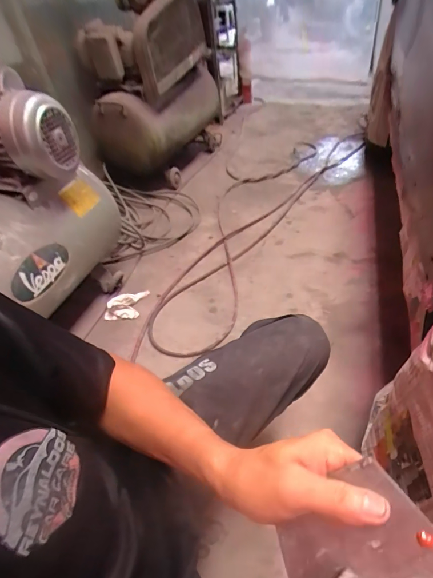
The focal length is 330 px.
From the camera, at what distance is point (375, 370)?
0.957m

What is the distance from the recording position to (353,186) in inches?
71.02

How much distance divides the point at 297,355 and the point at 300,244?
1.042 m

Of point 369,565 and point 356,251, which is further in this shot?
point 356,251

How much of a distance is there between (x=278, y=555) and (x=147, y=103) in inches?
73.69

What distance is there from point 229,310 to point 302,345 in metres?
0.742

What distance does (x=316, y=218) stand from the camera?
5.227 ft

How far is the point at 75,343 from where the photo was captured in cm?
36.7

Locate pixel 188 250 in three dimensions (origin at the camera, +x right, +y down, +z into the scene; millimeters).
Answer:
(-98, -144, 1612)

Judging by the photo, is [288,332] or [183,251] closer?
[288,332]

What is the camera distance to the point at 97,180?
1.331m

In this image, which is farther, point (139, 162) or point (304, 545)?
point (139, 162)

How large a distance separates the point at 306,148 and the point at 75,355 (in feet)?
7.339

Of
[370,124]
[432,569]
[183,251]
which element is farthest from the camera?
[370,124]

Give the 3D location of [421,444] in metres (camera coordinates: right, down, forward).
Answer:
(0.275, 0.207, 0.369)

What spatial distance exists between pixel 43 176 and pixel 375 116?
1844 mm

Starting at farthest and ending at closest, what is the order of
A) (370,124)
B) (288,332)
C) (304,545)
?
(370,124), (288,332), (304,545)

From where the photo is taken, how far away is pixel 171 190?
1.937m

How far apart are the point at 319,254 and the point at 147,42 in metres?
1.117

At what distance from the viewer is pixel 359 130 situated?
7.832ft

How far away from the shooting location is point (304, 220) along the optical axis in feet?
5.210

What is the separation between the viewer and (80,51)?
181.3 centimetres

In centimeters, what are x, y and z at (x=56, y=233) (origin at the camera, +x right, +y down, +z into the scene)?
(-43.5, -13.0, 109.9)
